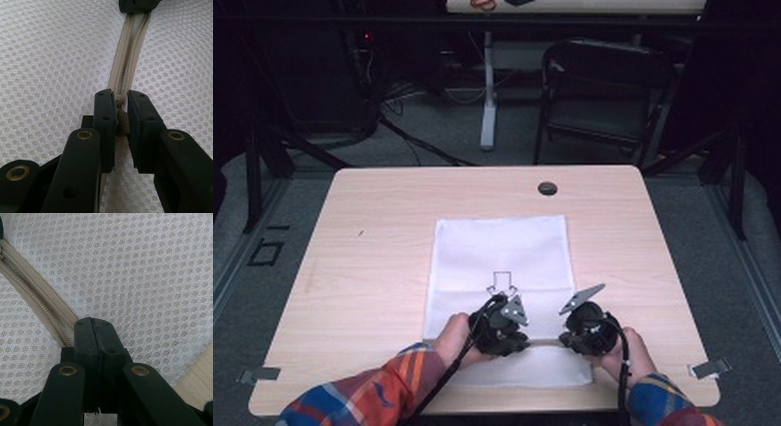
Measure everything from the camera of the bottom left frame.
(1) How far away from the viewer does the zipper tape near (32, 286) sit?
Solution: about 0.114 meters
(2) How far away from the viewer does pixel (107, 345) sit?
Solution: about 0.078 meters
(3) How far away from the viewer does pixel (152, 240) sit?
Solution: about 0.125 meters
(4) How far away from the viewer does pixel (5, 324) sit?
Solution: about 0.109 meters
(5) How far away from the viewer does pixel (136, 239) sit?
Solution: about 0.125 meters
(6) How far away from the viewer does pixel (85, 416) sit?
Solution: about 0.092 meters
